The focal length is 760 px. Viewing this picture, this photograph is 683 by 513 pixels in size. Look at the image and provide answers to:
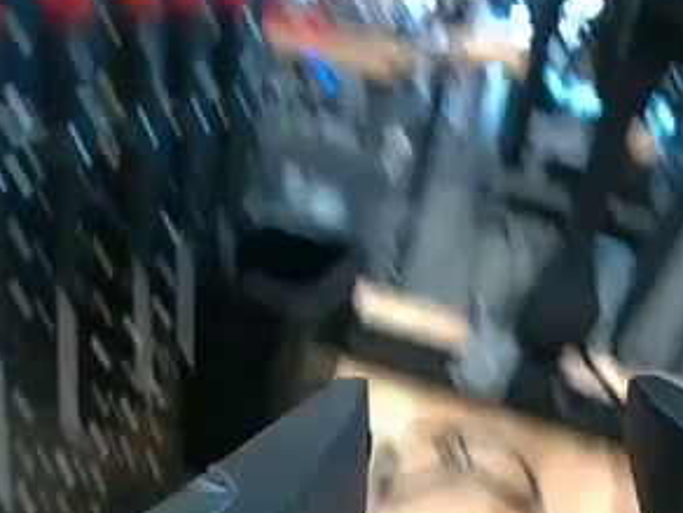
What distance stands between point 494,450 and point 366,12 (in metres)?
1.833

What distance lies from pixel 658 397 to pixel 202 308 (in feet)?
1.012

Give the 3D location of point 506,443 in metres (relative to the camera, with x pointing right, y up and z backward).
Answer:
(0.158, -0.178, -0.703)

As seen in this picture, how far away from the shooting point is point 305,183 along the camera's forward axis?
272.1 centimetres

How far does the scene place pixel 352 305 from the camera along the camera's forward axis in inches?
16.45

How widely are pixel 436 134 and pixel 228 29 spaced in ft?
7.735

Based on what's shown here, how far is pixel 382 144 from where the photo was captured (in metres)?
2.235

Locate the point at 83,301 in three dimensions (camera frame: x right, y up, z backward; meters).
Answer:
(-0.097, -0.017, -0.302)

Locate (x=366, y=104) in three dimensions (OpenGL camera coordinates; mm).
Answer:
(77, 437, -2213)

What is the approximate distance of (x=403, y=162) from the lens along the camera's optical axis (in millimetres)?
2451

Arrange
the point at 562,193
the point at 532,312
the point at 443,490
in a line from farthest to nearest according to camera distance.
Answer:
the point at 562,193 > the point at 532,312 > the point at 443,490

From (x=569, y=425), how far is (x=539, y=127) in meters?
0.701

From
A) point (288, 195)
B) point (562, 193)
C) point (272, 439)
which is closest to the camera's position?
point (272, 439)

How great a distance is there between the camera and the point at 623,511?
24.98 inches

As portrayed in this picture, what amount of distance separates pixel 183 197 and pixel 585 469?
510 millimetres

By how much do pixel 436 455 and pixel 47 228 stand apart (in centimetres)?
48.5

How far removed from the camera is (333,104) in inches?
107.02

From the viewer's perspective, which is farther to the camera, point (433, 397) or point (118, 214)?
point (433, 397)

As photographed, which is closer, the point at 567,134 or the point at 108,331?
the point at 108,331

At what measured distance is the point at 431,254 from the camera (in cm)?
330.5

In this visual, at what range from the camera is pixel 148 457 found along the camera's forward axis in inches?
16.07

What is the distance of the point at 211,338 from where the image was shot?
0.389 metres

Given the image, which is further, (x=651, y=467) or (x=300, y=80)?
(x=300, y=80)
